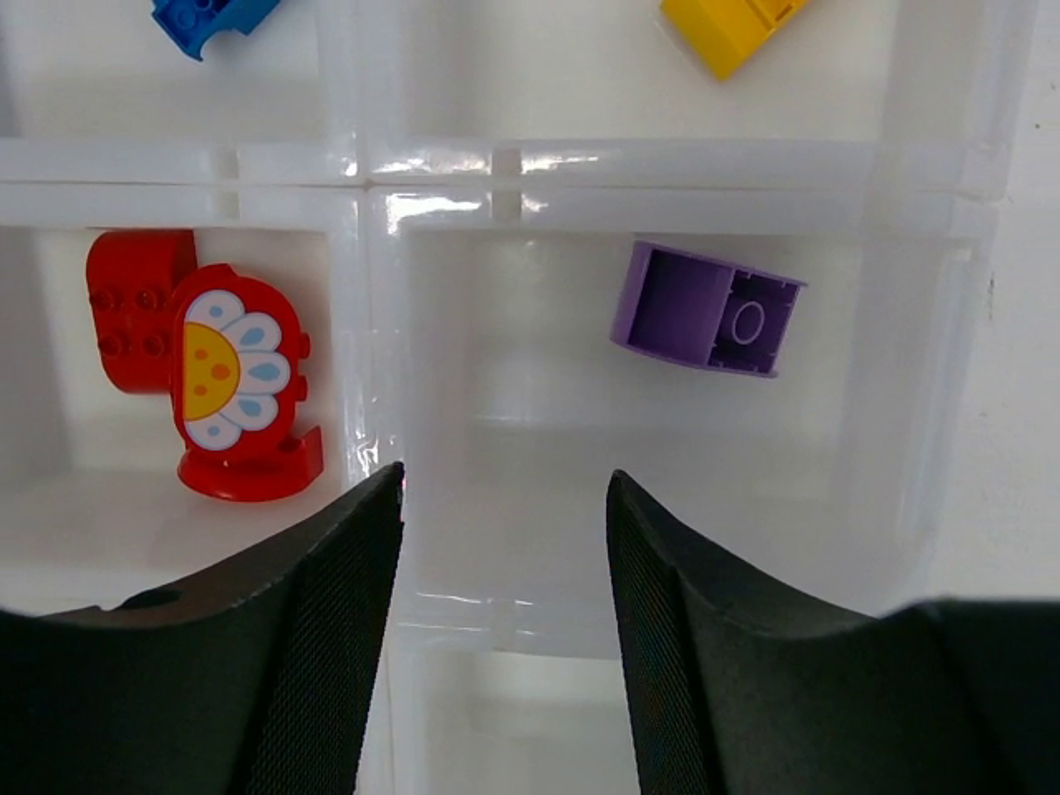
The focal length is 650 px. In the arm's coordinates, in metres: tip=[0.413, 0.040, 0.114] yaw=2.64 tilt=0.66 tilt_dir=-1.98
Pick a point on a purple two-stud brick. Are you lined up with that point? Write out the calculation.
Purple two-stud brick: at (693, 310)
Going straight down, the gripper lands at: (533, 390)
Error right in the image ~ 0.049 m
Error up in the image ~ 0.036 m
Image right, in the arm's axes = (cos(yaw), sin(yaw)) = (cos(2.64), sin(2.64)) = (-0.877, 0.481)
Image up, in the arm's axes = (-sin(yaw), cos(yaw)) = (-0.481, -0.877)
Move = error right * image right + error up * image up = 0.049 * (-0.877, 0.481) + 0.036 * (-0.481, -0.877) = (-0.060, -0.008) m
Target = tip + move = (0.413, 0.040) + (-0.060, -0.008) = (0.353, 0.032) m
Distance to move = sqrt((-0.060)**2 + (-0.008)**2) = 0.061 m
Lined up (within 0.02 m)? 0.061 >= 0.02, so no
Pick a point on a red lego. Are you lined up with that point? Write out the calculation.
Red lego: at (207, 335)
Going straight down, the gripper lands at: (533, 390)
Error right in the image ~ -0.101 m
Error up in the image ~ 0.024 m
Image right, in the arm's axes = (cos(yaw), sin(yaw)) = (cos(2.64), sin(2.64)) = (-0.877, 0.481)
Image up, in the arm's axes = (-sin(yaw), cos(yaw)) = (-0.481, -0.877)
Move = error right * image right + error up * image up = -0.101 * (-0.877, 0.481) + 0.024 * (-0.481, -0.877) = (0.077, -0.070) m
Target = tip + move = (0.413, 0.040) + (0.077, -0.070) = (0.490, -0.030) m
Distance to move = sqrt(0.077**2 + (-0.070)**2) = 0.104 m
Lined up (within 0.02 m)? 0.104 >= 0.02, so no
